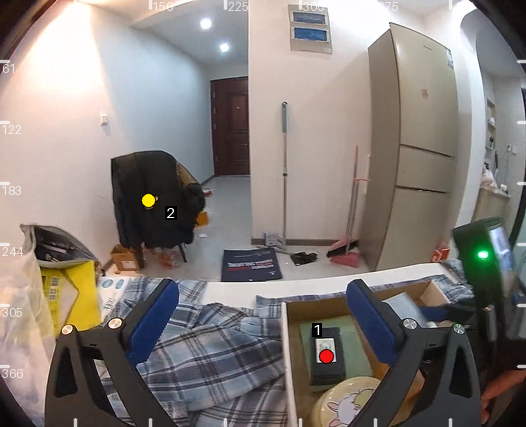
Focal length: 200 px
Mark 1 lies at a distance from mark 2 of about 1.26m.
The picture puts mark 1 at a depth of 0.16m.
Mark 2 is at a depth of 1.12m.
